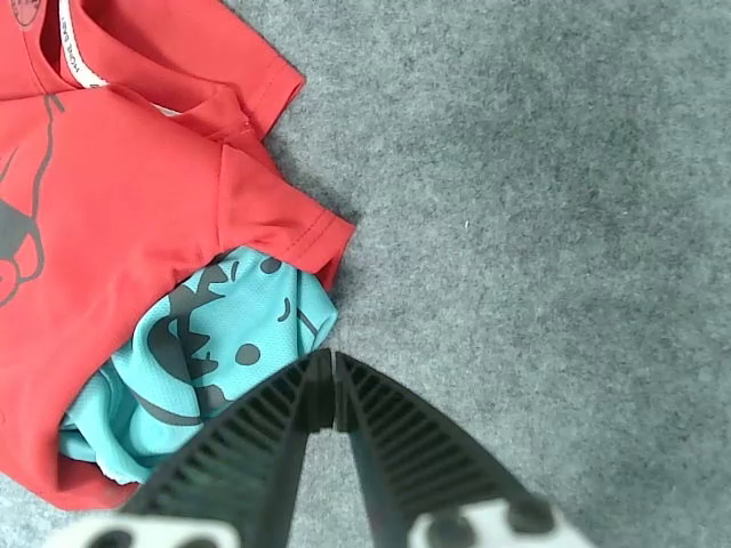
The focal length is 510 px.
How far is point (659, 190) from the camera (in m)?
0.239
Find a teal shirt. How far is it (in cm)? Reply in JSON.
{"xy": [218, 365], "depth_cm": 21.7}
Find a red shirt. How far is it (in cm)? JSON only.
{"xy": [127, 194], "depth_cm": 21.2}
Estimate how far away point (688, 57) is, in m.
0.230
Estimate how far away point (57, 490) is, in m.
0.214
